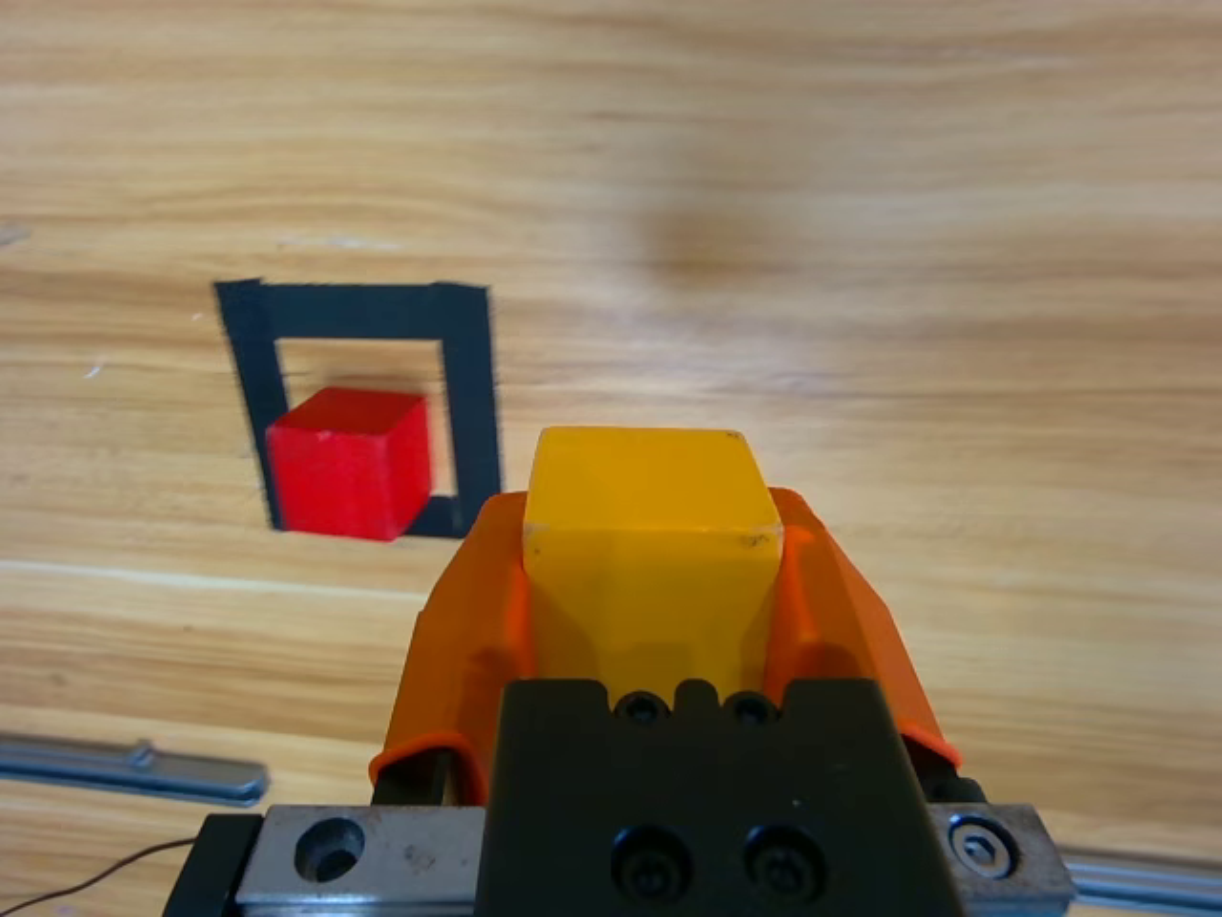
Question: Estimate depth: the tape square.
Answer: 26.6 cm

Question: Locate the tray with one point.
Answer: tray not found

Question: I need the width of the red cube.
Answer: 5.5 cm

